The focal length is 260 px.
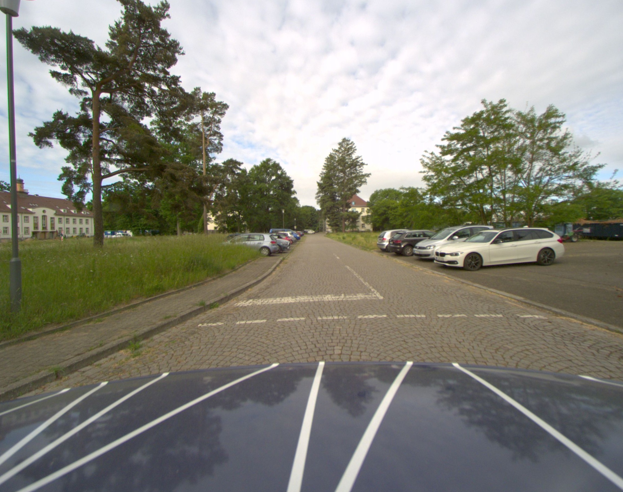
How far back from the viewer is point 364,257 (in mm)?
15596

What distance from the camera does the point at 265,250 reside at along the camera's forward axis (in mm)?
16117

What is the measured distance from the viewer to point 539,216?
61.0 ft

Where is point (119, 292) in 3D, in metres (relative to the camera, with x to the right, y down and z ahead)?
(-4.11, 0.98, 5.84)

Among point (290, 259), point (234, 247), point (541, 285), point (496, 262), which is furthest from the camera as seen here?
point (290, 259)

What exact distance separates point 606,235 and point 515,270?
910 inches

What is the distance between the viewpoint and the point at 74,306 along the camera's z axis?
5033mm

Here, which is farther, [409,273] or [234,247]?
[234,247]

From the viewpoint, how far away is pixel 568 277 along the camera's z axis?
775cm

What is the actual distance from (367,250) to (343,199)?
59285 mm

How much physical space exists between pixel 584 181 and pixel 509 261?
49.1 feet

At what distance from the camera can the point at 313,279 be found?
9227mm

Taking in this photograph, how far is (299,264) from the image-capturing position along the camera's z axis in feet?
43.9

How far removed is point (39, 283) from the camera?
550cm

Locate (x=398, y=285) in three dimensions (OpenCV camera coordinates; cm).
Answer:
(258, 116, 768)

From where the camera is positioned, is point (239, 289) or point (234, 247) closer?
point (239, 289)

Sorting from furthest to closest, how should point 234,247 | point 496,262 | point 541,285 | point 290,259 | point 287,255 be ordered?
point 287,255 > point 290,259 > point 234,247 > point 496,262 > point 541,285

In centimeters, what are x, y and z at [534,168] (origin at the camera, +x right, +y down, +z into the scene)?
(1862, -648, 2059)

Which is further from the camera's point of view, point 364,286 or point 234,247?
point 234,247

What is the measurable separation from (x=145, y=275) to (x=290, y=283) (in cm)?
399

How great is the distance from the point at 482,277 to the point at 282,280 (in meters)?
6.74

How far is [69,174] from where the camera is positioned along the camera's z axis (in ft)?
170

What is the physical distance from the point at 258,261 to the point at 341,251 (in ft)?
25.2
